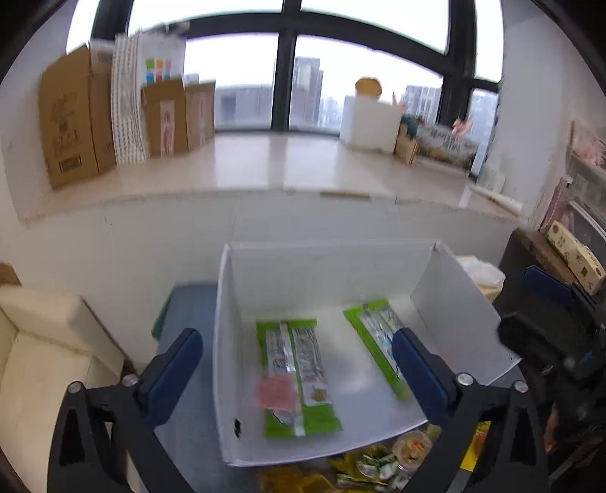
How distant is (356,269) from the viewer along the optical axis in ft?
0.96

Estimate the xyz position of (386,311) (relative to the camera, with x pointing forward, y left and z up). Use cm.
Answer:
(32.0, -12.9, -7.2)

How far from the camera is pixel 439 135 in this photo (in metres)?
0.56

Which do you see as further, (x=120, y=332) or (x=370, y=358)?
(x=120, y=332)

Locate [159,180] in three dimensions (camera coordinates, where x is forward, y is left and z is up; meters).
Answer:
(0.360, 0.261, 0.152)

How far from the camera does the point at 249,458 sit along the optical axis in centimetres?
16.5

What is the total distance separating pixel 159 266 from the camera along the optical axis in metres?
0.40

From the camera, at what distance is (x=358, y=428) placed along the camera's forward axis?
0.20 m

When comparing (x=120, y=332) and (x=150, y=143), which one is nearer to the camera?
(x=150, y=143)

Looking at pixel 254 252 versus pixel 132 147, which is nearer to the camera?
pixel 254 252

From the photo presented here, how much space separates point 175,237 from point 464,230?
1.973ft

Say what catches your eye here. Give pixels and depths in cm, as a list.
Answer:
- white box [450,299]: 26.7 cm
- blurred pink jelly cup [276,392]: 21.6 cm
- blue tabletop [186,314]: 30.6 cm

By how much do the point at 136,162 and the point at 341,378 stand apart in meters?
0.66

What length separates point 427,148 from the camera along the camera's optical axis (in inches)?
23.48

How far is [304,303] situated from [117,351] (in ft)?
2.38

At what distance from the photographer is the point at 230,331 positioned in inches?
8.43

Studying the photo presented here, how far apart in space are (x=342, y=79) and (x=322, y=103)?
0.13 metres

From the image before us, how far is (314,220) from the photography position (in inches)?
15.01
